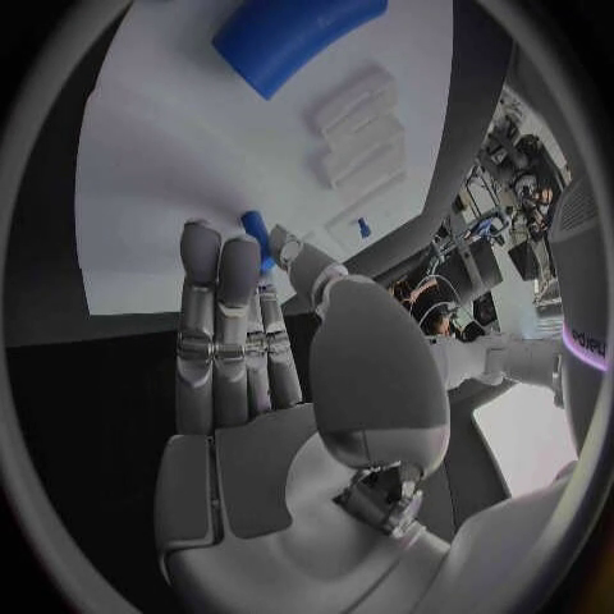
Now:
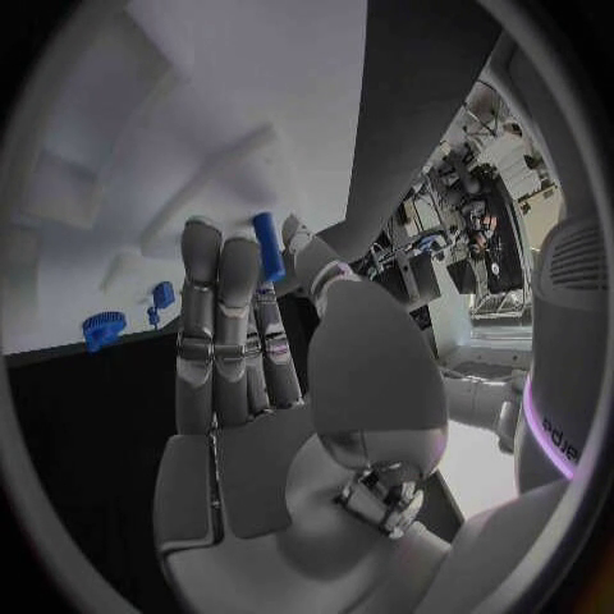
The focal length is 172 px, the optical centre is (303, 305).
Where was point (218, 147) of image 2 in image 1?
[384, 181]
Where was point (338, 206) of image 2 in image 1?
[420, 206]
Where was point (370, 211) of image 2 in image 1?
[437, 206]
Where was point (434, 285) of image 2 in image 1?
[496, 271]
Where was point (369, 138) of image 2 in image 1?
[439, 167]
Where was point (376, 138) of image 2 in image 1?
[442, 166]
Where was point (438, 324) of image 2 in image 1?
[501, 311]
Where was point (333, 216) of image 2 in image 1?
[416, 213]
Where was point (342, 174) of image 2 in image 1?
[425, 187]
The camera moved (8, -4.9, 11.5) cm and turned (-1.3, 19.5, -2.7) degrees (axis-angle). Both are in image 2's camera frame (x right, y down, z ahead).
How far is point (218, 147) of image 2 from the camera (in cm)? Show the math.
Same point in image 1: (384, 181)
Lens distortion: too large to triangulate
Estimated depth ≈ 6.6 cm
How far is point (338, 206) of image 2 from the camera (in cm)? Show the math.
Same point in image 1: (420, 206)
Lens distortion: too large to triangulate
Estimated depth ≈ 18.6 cm
